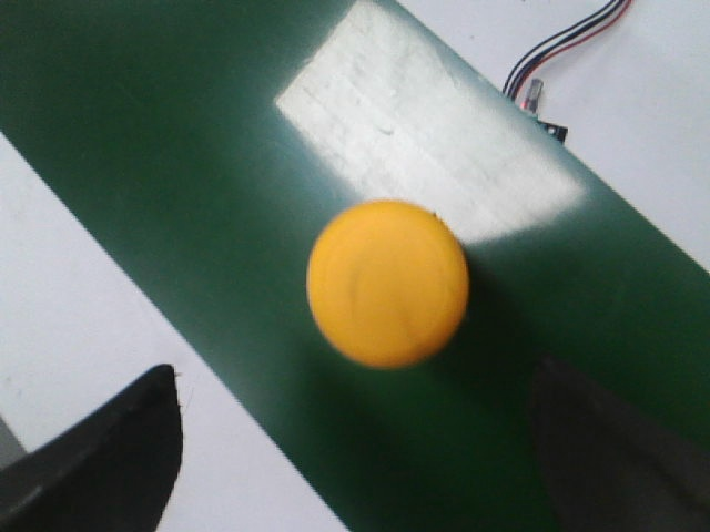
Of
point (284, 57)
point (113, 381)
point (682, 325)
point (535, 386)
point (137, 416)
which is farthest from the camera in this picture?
point (113, 381)

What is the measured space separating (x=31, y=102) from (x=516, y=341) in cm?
22.0

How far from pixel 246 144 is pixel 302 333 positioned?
2.99 inches

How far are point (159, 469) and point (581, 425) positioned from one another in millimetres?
75

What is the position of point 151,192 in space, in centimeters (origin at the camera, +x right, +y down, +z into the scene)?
(-8.0, -2.5, 22.0)

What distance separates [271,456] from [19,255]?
0.183 metres

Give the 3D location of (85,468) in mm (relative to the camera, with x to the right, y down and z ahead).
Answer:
(-37, 30, 77)

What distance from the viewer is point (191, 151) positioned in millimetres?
217

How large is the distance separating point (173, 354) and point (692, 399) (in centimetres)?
23.6

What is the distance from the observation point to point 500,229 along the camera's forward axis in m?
0.192

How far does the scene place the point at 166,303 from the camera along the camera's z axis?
21.6cm

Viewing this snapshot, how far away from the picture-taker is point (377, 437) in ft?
0.654

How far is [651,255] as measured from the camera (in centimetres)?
18.2

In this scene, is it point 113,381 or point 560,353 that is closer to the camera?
point 560,353

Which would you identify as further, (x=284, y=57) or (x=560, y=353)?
(x=284, y=57)

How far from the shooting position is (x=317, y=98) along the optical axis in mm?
207

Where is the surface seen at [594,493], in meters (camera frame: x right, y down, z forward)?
(0.039, 0.039, 0.090)

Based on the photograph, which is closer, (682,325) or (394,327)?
(394,327)

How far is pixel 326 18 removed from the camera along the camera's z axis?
20.8cm

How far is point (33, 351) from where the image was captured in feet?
1.015

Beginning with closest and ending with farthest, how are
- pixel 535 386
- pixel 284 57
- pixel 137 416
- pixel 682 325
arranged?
pixel 137 416 → pixel 535 386 → pixel 682 325 → pixel 284 57

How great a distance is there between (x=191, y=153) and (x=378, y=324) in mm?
131

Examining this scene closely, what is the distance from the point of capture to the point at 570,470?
0.319 feet
